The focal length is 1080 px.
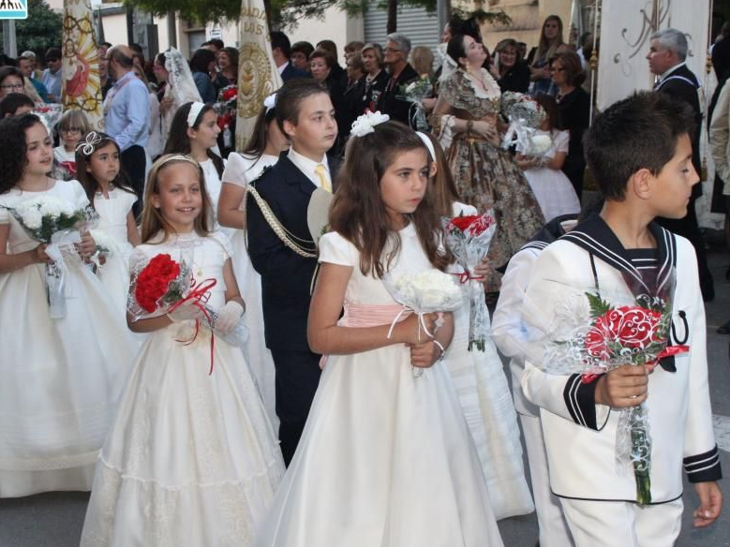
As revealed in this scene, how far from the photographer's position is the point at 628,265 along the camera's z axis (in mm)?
3198

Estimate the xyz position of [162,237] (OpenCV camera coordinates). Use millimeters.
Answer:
(-970, -173, 5177)

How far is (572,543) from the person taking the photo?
363 centimetres

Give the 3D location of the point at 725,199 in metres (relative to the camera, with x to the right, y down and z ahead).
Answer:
(3.22, -0.66, 9.71)

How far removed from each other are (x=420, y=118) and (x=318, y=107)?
5196 millimetres

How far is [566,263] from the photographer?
323 centimetres

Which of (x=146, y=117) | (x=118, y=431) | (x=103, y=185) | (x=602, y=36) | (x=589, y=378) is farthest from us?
(x=146, y=117)

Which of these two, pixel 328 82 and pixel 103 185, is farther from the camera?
pixel 328 82

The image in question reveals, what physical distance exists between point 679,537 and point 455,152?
5.06m

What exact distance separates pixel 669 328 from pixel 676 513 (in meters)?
0.68

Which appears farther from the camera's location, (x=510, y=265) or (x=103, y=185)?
(x=103, y=185)

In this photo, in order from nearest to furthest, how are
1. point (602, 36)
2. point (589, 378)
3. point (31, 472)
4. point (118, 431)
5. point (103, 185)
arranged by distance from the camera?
point (589, 378) < point (118, 431) < point (31, 472) < point (103, 185) < point (602, 36)

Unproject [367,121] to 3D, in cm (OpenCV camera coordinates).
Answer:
(1, -57, 404)

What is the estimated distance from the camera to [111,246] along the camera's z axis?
21.2ft

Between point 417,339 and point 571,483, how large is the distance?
30.2 inches

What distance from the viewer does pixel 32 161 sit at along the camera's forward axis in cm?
617

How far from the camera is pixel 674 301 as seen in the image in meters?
3.24

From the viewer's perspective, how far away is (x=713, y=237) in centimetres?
1201

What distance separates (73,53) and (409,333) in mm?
7998

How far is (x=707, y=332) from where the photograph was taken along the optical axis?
856 cm

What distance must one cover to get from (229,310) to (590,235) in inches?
78.6

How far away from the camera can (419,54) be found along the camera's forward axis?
1216 cm

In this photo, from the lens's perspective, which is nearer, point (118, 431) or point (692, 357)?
point (692, 357)
